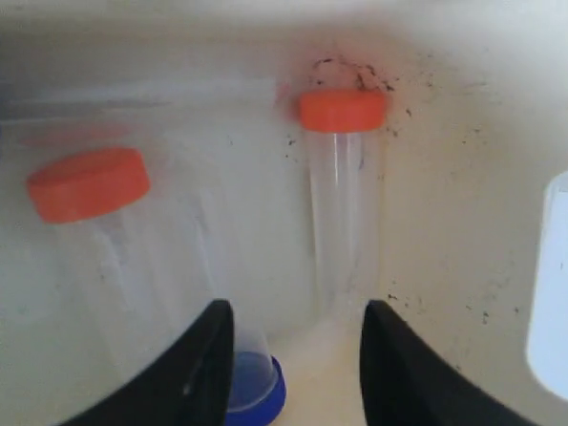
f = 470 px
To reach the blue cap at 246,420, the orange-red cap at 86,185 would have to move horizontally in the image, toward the right.
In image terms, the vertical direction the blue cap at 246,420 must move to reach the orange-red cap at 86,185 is up.
